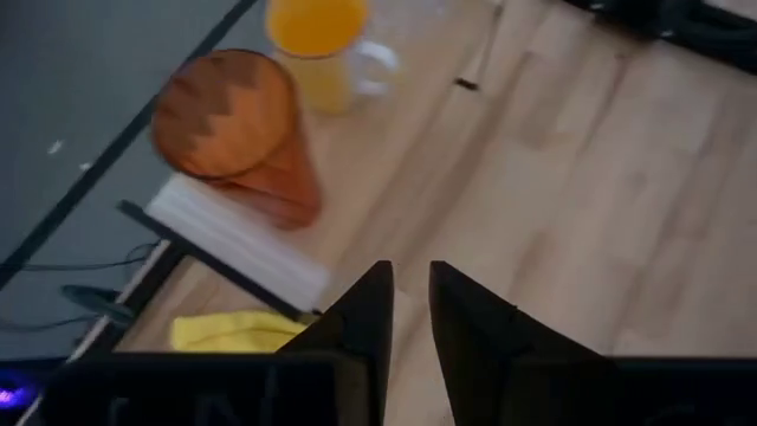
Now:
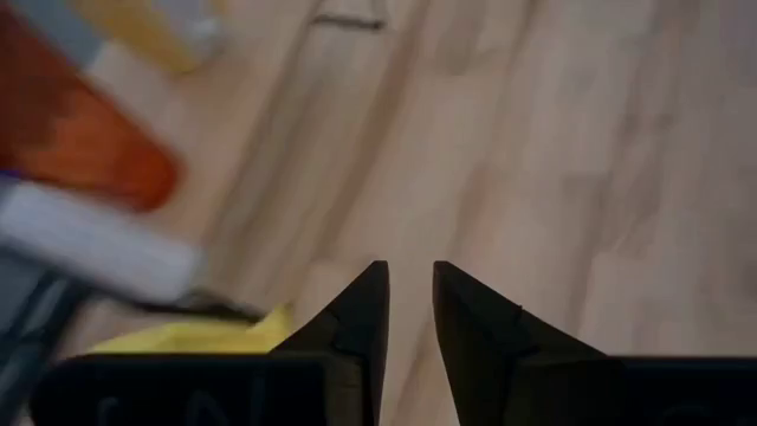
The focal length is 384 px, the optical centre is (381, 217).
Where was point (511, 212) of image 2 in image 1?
[560, 280]
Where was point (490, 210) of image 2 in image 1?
[543, 274]
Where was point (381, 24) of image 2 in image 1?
[475, 85]
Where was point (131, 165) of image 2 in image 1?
[303, 199]
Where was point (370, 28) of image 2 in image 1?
[465, 86]
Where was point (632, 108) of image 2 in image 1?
[674, 214]
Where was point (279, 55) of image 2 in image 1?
[418, 119]
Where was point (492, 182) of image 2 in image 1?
[549, 251]
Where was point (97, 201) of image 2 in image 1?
[245, 211]
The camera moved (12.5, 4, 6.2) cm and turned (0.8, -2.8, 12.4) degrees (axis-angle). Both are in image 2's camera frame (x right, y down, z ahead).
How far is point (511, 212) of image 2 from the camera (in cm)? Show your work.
In image 1: (560, 280)
Lens distortion: small
Without the rotation = (560, 280) rotated by (-0.8, 2.8, -12.4) degrees = (594, 244)
Parallax in x = 594 − 511 = 83 px
Pixels from centre = 594 − 381 = 213 px
Depth = (focal length × move right − pixels from centre × move ahead) ÷ parallax = (384 × 12.5 − 213 × 6.2) ÷ 83 = (4800 − 1320.6) ÷ 83 = 3479.4 ÷ 83 = 41.9 cm
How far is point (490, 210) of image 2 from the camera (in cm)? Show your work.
In image 1: (543, 274)
Lens distortion: small
Without the rotation = (543, 274) rotated by (-0.8, 2.8, -12.4) degrees = (575, 242)
Parallax in x = 575 − 490 = 85 px
Pixels from centre = 575 − 381 = 194 px
Depth = (focal length × move right − pixels from centre × move ahead) ÷ parallax = (384 × 12.5 − 194 × 6.2) ÷ 85 = (4800 − 1202.8) ÷ 85 = 3597.2 ÷ 85 = 42.3 cm
